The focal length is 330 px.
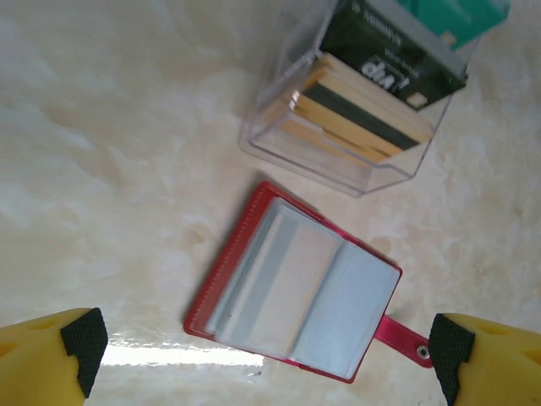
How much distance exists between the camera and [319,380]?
0.26 metres

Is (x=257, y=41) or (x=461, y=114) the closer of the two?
(x=257, y=41)

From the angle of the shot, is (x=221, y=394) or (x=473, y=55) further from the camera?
(x=473, y=55)

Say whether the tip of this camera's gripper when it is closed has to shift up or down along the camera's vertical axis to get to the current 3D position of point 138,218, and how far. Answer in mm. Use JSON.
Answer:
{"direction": "up", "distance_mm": 27}

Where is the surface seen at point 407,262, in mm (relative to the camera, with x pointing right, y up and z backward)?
(124, -50, -289)

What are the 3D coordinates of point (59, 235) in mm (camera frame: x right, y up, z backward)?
(-104, -15, -167)

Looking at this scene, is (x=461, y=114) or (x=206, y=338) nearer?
(x=206, y=338)

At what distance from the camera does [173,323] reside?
0.655 ft

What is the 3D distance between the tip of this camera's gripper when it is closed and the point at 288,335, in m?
0.15

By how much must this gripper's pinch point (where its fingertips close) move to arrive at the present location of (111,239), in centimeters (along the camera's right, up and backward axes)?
(-8.4, 1.6, -8.4)

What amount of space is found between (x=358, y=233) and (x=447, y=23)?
5.82 inches

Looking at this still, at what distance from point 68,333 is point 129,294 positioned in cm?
11.3

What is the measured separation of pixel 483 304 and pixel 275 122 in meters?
0.33

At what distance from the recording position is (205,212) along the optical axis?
0.20 metres

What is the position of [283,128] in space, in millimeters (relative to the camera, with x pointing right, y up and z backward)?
(11, 47, -204)

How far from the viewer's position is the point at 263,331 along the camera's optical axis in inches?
8.71

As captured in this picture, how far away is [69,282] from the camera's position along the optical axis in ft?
0.56

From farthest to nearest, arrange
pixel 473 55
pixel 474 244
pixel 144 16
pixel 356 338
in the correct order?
pixel 474 244, pixel 473 55, pixel 356 338, pixel 144 16

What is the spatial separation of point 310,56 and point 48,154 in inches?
5.39

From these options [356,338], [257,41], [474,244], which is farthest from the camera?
[474,244]

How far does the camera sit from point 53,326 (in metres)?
0.08

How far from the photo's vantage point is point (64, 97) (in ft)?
0.53

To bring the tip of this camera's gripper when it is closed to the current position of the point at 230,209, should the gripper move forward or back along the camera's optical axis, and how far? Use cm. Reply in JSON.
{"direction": "forward", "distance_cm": 11.4}

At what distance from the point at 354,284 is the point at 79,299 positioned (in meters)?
0.18

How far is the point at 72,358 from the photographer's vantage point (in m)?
0.08

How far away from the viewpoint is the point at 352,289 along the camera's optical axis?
0.25 m

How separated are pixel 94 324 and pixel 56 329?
0.55 inches
